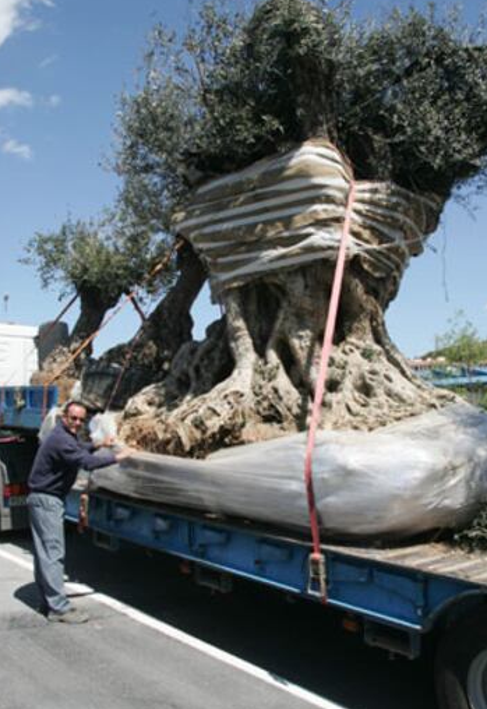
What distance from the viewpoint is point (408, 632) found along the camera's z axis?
383 cm

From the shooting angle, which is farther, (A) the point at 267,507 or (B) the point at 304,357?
(B) the point at 304,357

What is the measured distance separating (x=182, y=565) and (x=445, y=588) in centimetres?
269

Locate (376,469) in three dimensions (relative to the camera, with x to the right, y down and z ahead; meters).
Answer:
(0.76, 0.66, 4.19)

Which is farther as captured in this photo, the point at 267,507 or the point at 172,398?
the point at 172,398

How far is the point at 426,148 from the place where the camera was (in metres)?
6.38

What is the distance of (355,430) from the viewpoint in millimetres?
5227

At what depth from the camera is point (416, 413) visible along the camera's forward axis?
5607 mm

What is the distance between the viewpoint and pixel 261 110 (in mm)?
6584

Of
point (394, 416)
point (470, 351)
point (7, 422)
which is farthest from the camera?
point (470, 351)

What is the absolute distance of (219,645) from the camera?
17.8 ft

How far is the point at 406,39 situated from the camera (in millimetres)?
6546

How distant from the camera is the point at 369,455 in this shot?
4.27 metres

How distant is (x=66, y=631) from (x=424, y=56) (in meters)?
5.72

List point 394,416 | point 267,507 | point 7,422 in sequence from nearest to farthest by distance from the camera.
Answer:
1. point 267,507
2. point 394,416
3. point 7,422

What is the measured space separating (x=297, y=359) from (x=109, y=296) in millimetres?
5454

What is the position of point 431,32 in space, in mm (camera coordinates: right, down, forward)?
(1683, -2873, 6555)

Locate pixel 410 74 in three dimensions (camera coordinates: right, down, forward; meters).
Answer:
(1.51, -2.52, 6.62)

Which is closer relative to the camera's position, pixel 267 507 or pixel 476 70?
pixel 267 507

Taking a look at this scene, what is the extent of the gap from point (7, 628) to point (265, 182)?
4.11 meters

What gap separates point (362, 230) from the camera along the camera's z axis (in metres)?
6.10

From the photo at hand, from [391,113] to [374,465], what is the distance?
12.2 feet

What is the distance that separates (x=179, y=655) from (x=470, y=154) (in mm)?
4820
